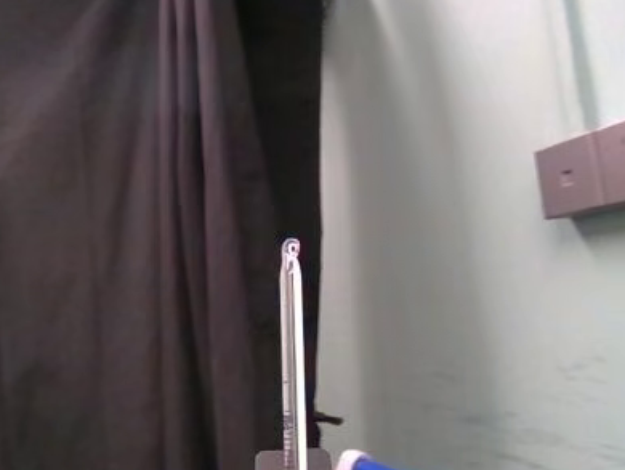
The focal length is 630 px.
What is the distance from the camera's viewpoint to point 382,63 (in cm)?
117.9

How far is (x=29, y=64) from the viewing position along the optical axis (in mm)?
1158

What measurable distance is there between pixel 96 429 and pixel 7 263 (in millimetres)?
343

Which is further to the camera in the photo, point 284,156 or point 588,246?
point 284,156

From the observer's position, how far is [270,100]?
1244 mm

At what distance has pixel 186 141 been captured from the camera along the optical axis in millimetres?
1021

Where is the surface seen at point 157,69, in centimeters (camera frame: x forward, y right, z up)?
(121.3, -30.3, 32.3)

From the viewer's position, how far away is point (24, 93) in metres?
1.146

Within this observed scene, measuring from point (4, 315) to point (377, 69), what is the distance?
0.822 meters

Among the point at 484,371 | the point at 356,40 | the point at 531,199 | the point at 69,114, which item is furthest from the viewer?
the point at 356,40

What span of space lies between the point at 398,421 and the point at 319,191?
0.460 m

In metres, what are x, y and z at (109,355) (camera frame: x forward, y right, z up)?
(1.125, -0.372, -0.220)

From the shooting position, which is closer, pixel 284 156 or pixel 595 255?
pixel 595 255

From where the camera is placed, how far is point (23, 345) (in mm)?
1097

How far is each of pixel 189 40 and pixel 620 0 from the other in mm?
633

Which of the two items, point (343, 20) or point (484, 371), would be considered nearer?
point (484, 371)

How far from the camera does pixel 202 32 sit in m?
1.000

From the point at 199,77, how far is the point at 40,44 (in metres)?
0.396

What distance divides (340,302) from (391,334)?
20.3cm

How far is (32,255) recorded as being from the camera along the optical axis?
1120mm

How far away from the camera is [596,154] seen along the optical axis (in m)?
0.726

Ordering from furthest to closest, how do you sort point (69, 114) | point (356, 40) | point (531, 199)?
point (356, 40), point (69, 114), point (531, 199)

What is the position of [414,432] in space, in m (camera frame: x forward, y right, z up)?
(1.133, 0.178, -0.350)
